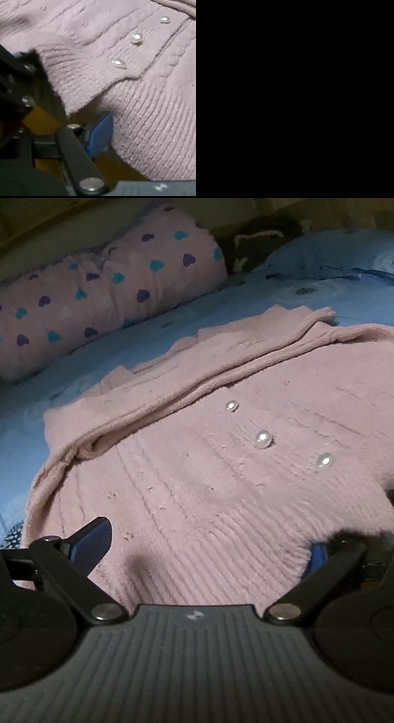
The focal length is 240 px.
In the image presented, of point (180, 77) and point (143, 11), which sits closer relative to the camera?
point (180, 77)

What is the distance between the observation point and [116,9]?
28.5 cm

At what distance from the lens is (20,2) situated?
0.272 meters

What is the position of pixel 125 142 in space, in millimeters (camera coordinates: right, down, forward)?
(17, 28, 150)

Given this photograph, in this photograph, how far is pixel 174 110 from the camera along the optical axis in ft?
0.575

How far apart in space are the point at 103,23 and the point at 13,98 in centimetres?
16.1

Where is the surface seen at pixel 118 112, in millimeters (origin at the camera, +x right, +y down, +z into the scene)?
(14, 10, 157)

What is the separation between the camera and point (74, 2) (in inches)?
11.41

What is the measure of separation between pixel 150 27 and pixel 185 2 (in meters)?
0.099

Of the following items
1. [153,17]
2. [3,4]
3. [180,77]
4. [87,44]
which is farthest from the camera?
[153,17]

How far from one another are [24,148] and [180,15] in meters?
0.298

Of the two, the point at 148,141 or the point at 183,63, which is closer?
the point at 148,141

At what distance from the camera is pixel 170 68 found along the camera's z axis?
215 mm

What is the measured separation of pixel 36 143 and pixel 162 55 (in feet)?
0.565

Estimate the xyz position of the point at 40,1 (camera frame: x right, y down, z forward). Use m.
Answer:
(-0.079, -0.117, 0.282)

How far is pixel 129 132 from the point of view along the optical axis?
15.4 cm

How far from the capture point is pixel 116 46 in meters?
0.231

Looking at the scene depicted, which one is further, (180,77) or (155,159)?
(180,77)

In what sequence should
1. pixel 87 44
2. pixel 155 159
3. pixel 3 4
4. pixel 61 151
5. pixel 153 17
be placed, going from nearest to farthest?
pixel 61 151
pixel 155 159
pixel 87 44
pixel 3 4
pixel 153 17

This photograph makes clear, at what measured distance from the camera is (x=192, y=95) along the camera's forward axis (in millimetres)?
193

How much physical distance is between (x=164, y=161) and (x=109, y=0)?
23.4 cm

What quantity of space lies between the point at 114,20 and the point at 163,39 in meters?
0.060

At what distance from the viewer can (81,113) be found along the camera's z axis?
6.30 inches
